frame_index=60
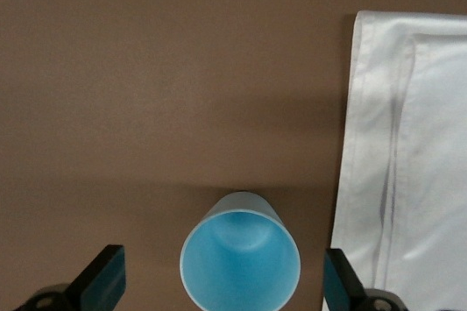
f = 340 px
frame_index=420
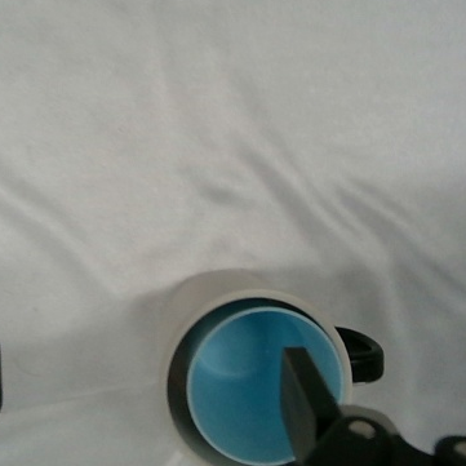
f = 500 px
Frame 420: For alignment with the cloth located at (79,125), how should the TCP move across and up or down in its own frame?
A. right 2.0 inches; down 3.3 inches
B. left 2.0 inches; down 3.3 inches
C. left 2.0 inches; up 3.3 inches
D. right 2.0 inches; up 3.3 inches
C.
